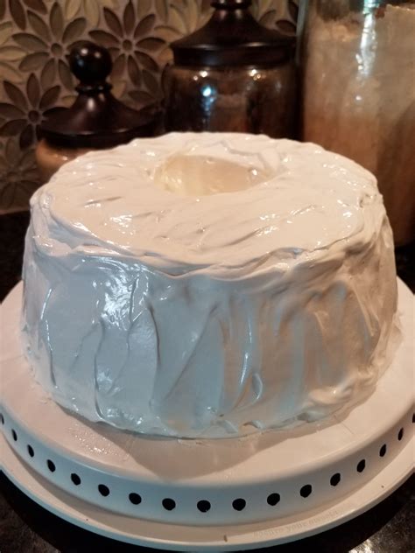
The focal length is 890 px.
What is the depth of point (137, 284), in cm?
52.6
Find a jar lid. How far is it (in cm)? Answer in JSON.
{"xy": [96, 108], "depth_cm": 81.4}
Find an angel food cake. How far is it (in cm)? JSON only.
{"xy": [209, 285], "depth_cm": 51.7}
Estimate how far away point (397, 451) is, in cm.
55.9
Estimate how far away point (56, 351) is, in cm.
55.4
